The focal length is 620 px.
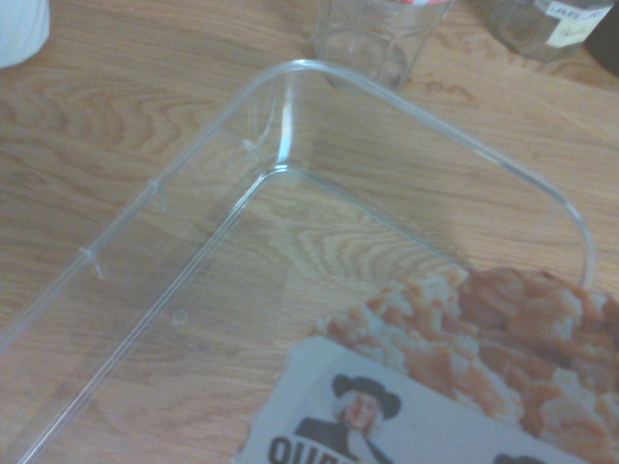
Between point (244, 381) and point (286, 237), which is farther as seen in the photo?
point (286, 237)

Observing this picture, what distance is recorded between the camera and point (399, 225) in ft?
1.160

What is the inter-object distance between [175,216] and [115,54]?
118 mm

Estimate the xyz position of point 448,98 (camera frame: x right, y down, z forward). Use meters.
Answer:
(0.092, -0.089, 0.412)

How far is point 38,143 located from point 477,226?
9.90 inches

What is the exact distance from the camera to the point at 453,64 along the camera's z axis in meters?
0.425

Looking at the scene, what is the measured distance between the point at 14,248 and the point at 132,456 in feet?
0.387

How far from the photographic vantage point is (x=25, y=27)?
0.345m

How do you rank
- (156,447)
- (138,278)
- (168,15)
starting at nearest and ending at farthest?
(156,447), (138,278), (168,15)

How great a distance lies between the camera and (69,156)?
33.6 centimetres

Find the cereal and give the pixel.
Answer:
(455, 384)

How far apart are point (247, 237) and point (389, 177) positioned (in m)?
0.096

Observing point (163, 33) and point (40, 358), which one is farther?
point (163, 33)

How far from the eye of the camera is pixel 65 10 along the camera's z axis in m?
0.383

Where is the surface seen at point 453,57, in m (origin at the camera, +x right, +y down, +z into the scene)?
(0.099, -0.120, 0.428)

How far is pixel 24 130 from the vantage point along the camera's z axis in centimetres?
33.8

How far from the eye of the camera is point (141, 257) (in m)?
0.314

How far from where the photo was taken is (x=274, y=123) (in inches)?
14.15
